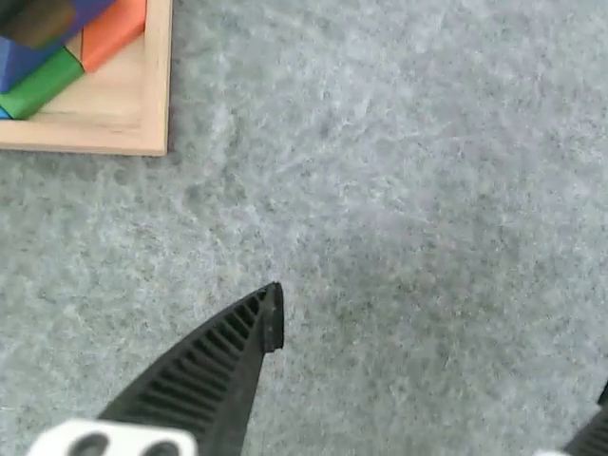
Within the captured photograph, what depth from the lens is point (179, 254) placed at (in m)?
0.190

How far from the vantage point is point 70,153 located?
0.187 metres

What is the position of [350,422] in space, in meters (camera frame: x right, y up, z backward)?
(0.016, -0.088, -0.194)

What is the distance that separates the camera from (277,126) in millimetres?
205

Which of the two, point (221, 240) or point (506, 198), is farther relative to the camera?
point (506, 198)

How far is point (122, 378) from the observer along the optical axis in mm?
179

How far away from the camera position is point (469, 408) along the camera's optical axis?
0.205 metres

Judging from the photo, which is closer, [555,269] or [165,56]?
[165,56]

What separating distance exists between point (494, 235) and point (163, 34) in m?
0.185

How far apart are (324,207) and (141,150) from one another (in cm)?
8.5

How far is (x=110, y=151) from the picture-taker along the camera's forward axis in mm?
186

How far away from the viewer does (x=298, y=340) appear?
0.638 feet

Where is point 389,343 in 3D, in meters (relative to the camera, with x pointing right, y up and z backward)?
(0.036, -0.054, -0.202)

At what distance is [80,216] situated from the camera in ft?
0.605

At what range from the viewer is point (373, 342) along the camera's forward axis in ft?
0.659

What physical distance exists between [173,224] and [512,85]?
190mm

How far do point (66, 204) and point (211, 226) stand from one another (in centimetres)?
6.1

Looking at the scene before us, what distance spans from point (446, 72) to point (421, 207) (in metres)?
0.075

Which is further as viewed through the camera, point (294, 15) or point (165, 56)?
point (294, 15)

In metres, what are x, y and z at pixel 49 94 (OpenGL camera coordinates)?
(-0.112, 0.057, -0.182)

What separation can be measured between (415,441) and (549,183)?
14.8 cm
